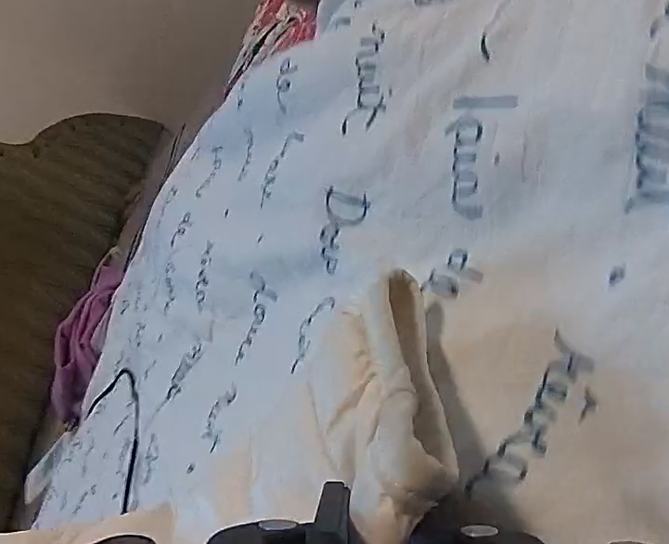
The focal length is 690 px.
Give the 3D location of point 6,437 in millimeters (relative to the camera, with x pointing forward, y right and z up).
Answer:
(1279, -677, -325)

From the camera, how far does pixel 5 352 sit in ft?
4.53

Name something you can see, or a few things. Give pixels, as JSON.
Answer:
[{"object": "sleeve cuff", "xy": [404, 401]}]

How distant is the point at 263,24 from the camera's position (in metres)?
1.02

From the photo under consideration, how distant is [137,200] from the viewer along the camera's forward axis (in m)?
1.85

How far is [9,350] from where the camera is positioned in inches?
54.71

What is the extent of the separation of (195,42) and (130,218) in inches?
22.68

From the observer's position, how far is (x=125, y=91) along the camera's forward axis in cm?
206.0

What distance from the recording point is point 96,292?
951 millimetres

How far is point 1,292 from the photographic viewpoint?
1.45 metres

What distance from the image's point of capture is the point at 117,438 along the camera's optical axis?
41.7 centimetres

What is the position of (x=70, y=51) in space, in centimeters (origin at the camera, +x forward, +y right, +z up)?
(196.1, -81.5, 69.2)

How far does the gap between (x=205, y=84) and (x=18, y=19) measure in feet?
2.11
